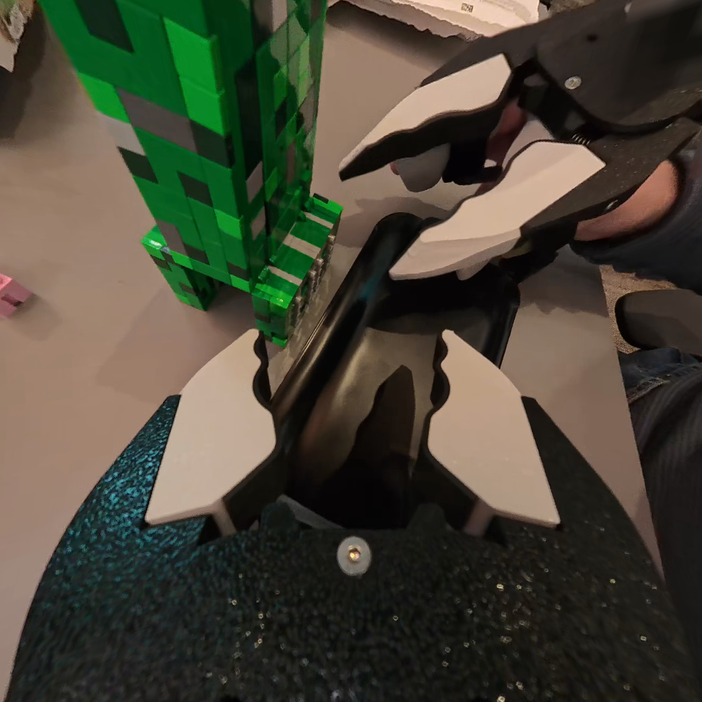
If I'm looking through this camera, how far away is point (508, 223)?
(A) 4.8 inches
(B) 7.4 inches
A
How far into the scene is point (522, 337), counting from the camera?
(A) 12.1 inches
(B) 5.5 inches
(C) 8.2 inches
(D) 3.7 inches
C
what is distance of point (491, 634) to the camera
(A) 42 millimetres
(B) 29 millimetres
A
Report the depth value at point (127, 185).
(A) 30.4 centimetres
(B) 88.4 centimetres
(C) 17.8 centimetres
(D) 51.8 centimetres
C
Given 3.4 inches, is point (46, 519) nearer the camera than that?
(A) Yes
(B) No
B
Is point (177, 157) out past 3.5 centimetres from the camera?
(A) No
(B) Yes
B
